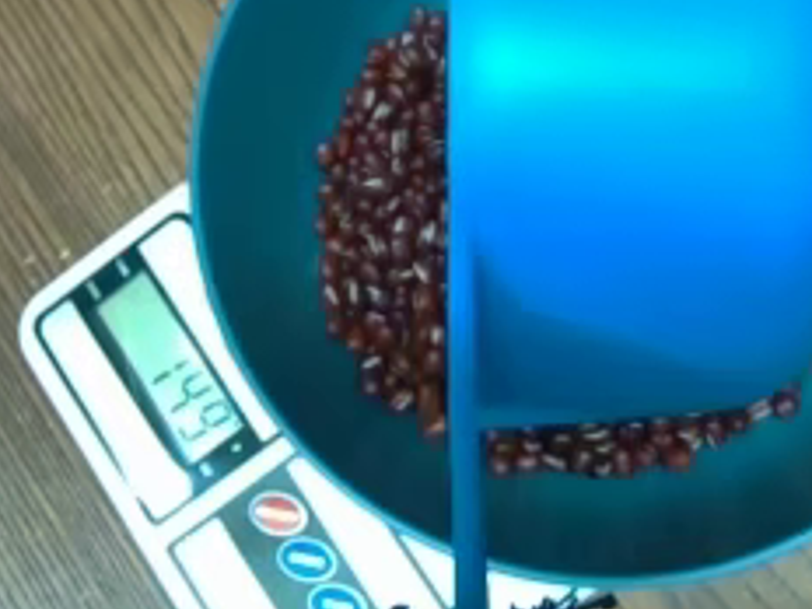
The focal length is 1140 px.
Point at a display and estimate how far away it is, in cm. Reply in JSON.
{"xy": [190, 404], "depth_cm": 31.0}
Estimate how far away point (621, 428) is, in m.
0.269
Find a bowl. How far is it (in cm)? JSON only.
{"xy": [649, 530], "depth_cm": 24.3}
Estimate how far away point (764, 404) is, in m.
0.268
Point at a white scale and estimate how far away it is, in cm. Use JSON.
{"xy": [285, 565], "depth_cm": 29.9}
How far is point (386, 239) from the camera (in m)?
0.270
